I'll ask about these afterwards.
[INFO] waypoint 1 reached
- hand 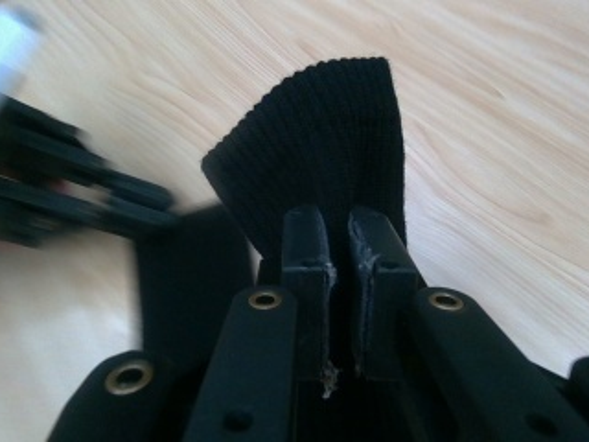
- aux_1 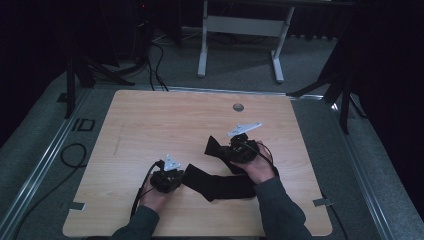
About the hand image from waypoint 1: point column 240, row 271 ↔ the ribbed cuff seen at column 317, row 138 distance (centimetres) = 14.2
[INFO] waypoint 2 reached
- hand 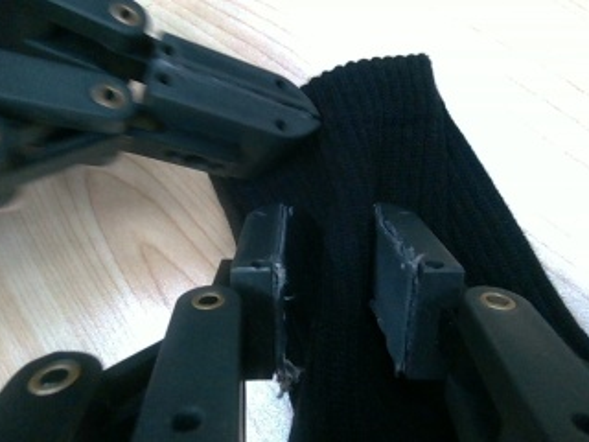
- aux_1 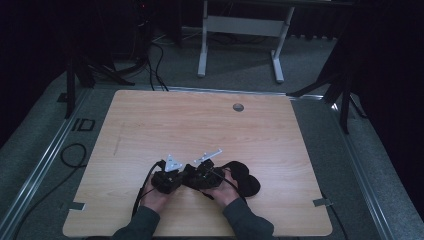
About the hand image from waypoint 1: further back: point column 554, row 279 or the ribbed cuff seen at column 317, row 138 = point column 554, row 279
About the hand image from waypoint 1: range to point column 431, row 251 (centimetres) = 22.8
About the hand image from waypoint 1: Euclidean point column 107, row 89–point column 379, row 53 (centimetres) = 21.2
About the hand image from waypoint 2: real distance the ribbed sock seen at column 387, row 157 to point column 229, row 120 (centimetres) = 4.1
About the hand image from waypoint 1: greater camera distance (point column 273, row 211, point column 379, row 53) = point column 379, row 53
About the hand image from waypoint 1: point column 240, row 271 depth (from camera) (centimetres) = 23.0
